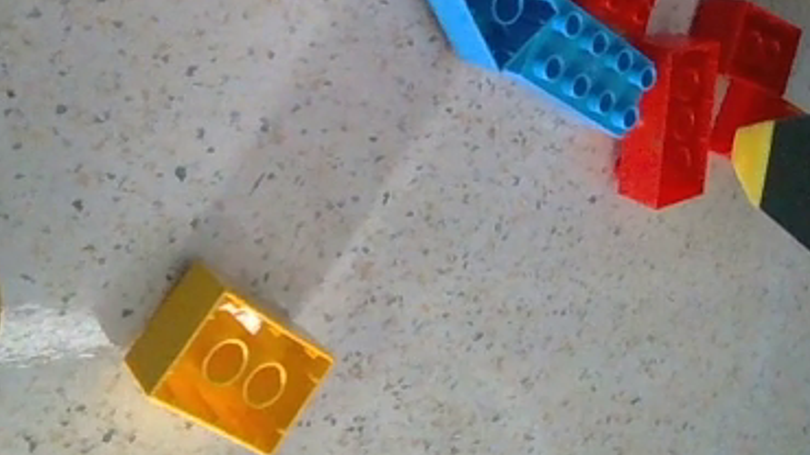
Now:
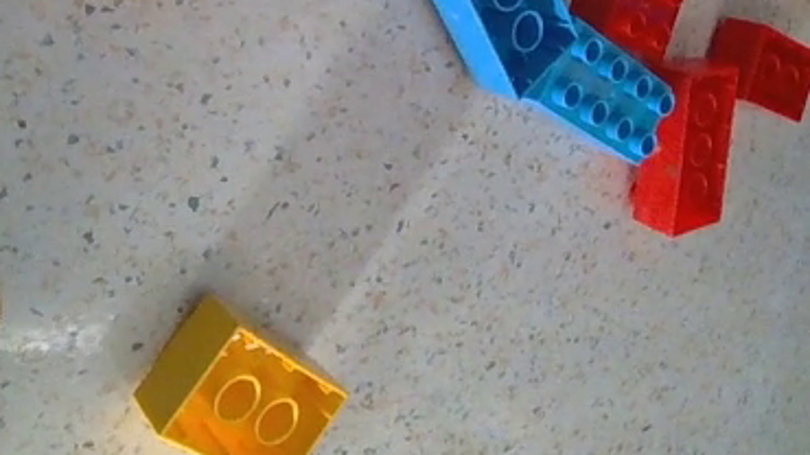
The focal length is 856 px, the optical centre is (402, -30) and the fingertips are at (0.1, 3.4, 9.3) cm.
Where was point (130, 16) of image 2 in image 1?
out of view
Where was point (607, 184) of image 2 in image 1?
[592, 159]
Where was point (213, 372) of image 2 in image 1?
[200, 336]
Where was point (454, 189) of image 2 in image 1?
[438, 162]
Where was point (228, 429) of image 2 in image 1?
[217, 392]
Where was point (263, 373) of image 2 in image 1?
[250, 337]
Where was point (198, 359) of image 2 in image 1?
[186, 324]
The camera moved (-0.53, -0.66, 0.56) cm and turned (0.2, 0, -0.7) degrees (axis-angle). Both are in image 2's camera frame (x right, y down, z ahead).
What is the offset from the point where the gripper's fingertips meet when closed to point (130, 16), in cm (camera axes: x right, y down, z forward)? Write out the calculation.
Same point in image 1: out of view, so can't triangulate
Depth by eye ≈ 21.2 cm
Right of the camera = (x - centre x) · depth / focal length = (130 - 402) · 21.2 / 856 = -6.7 cm
Down from the camera = (y - centre y) · depth / focal length = (16 - (-30)) · 21.2 / 856 = 1.1 cm
Offset = (right, down, depth) - fingertips = (-6.7, 1.1, 21.2) - (0.1, 3.4, 9.3) = (-6.8, -2.3, 11.9) cm
Between the fingers? no
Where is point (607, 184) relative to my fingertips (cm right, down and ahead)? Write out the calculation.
Same point in image 1: (592, 159)
Lens distortion: small
Without the rotation = (592, 159) rotated by (-0.2, 0, 0.7) degrees = (590, 164)
Shift in y = 164 - 184 = -20 px
Pixels from centre = 164 - (-30) = 194 px
Depth = (focal length · move down - pixels from centre · move ahead) / shift = (856 · (-0.66) - 194 · 0.56) / (-20) = (-564.96 - 108.64) / (-20) = -673.6 / (-20) = 33.7 cm
Right of the camera = (x - centre x) · depth / focal length = (607 - 402) · 33.7 / 856 = 8.1 cm
Down from the camera = (y - centre y) · depth / focal length = (184 - (-30)) · 33.7 / 856 = 8.4 cm
Offset = (right, down, depth) - fingertips = (8.1, 8.4, 33.7) - (0.1, 3.4, 9.3) = (8.0, 5.0, 24.4) cm
Between the fingers? no
